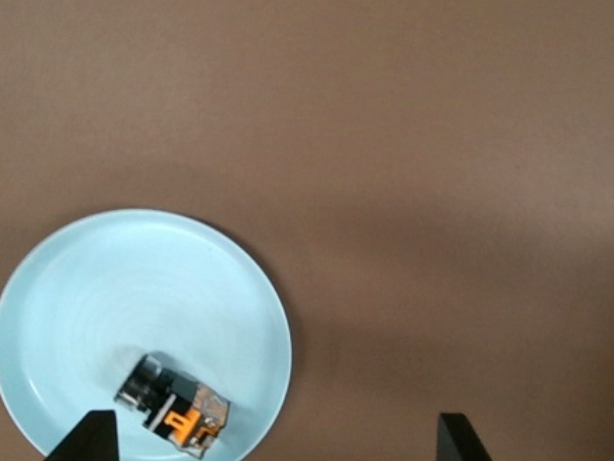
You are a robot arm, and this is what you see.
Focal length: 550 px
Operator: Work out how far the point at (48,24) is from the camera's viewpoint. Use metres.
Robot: About 0.327 metres.
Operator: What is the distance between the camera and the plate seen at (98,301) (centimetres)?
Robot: About 35.1 centimetres.
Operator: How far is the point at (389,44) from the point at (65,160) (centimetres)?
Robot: About 21.4 centimetres.
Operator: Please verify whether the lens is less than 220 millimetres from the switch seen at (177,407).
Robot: No.
